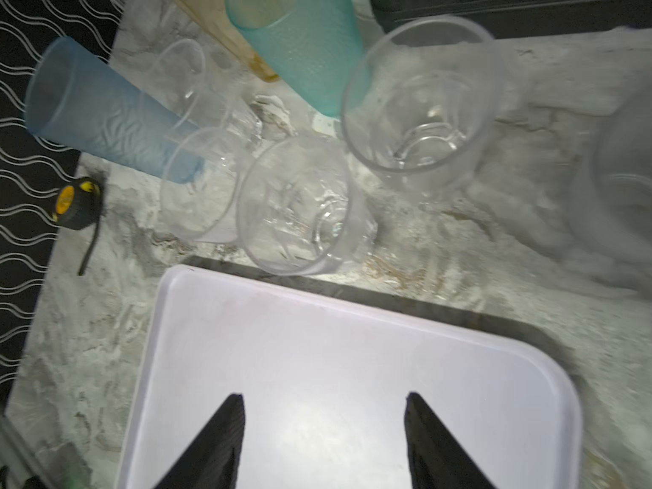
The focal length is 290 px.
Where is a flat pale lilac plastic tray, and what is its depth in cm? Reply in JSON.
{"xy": [370, 335], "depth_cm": 22.7}
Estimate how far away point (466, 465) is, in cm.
6.5
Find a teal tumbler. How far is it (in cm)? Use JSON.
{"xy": [309, 48], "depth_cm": 19.6}
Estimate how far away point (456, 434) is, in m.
0.192
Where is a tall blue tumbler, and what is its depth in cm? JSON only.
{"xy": [107, 119], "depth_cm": 28.0}
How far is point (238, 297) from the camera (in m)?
0.287
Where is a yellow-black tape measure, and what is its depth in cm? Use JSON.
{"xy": [76, 203], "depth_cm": 40.5}
